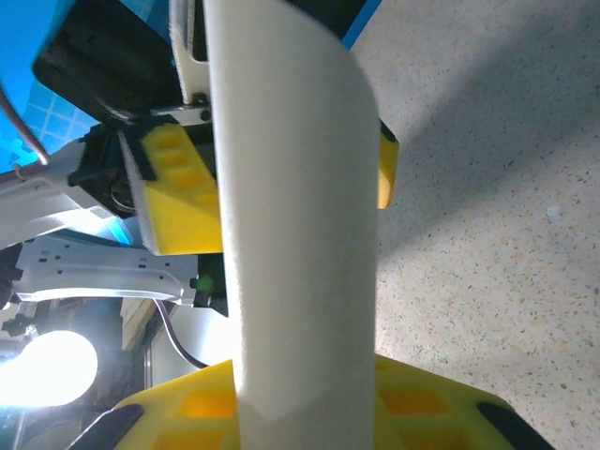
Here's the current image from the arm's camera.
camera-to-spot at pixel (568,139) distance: 31.5 cm.
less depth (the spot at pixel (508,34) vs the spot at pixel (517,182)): The spot at pixel (517,182).
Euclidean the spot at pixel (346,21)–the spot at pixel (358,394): 72.7 cm.
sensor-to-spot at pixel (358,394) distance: 5.0 cm.
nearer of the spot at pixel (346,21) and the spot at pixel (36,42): The spot at pixel (36,42).
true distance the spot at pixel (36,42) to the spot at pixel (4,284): 35.4 cm.
